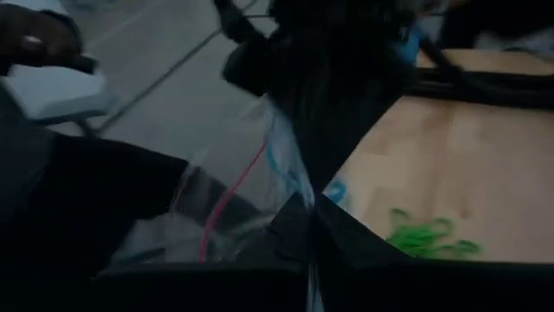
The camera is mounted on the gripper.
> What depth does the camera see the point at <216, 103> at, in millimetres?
The depth is 1906 mm.
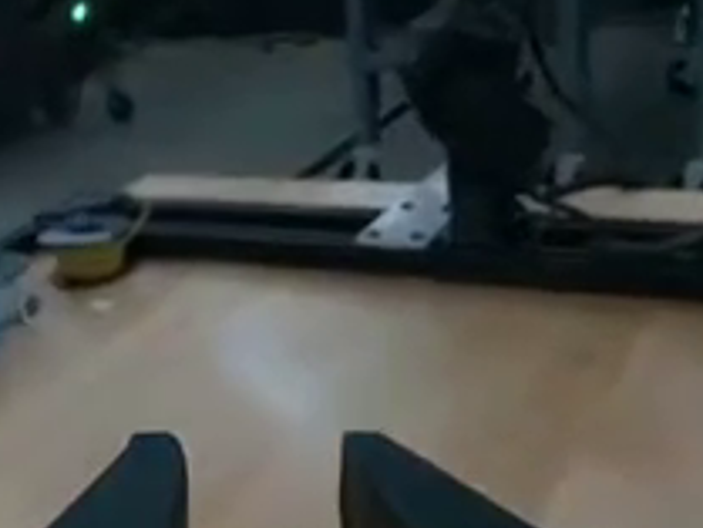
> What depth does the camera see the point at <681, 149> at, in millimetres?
The depth is 3079 mm.
